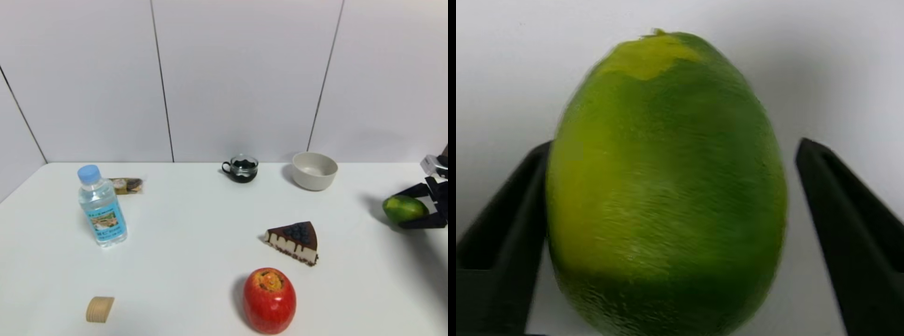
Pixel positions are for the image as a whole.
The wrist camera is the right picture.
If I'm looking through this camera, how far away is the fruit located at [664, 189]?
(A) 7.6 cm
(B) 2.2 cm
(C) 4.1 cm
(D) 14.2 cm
(A)
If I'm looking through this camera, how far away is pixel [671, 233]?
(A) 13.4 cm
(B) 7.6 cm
(B)
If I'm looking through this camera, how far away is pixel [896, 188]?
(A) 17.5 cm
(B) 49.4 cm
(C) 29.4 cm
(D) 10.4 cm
(A)
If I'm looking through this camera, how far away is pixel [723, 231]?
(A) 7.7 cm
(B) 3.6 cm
(A)
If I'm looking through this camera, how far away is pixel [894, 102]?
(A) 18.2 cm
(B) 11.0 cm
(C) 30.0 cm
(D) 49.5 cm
(A)
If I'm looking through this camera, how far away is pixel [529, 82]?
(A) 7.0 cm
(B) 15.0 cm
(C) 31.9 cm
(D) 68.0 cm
(B)
